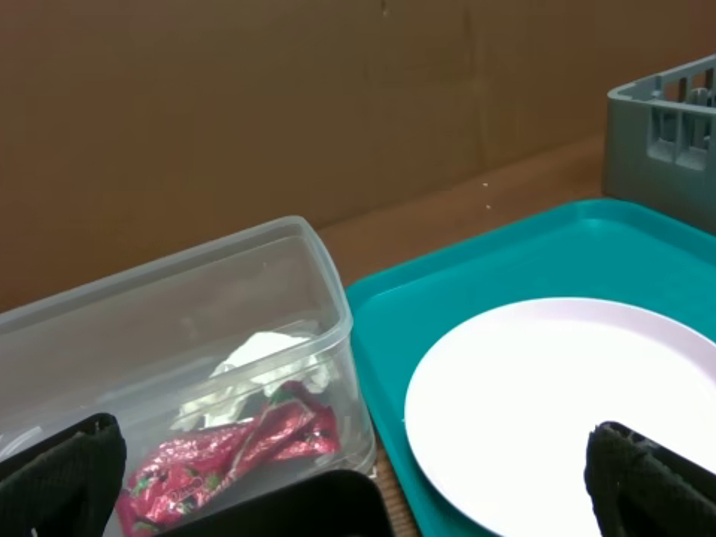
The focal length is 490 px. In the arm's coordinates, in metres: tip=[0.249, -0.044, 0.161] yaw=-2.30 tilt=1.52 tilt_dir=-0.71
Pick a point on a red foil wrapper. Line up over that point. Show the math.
Red foil wrapper: pixel (196, 464)
Where the gripper would land: below the picture
Gap right in the picture ≈ -0.135 m
Gap up in the picture ≈ 0.130 m
Picture right, in the arm's axes = (cos(yaw), sin(yaw)) = (cos(-2.30), sin(-2.30)) = (-0.666, -0.746)
Picture up, in the arm's axes = (-sin(yaw), cos(yaw)) = (0.746, -0.666)
Move = gap right × picture right + gap up × picture up = -0.135 × (-0.666, -0.746) + 0.130 × (0.746, -0.666) = (0.187, 0.014) m
New position = tip + move = (0.249, -0.044) + (0.187, 0.014) = (0.436, -0.030) m
Distance to move = √(0.187² + 0.014²) = 0.188 m
Already lined up (within 0.02 m)? 0.188 ≥ 0.02, so no
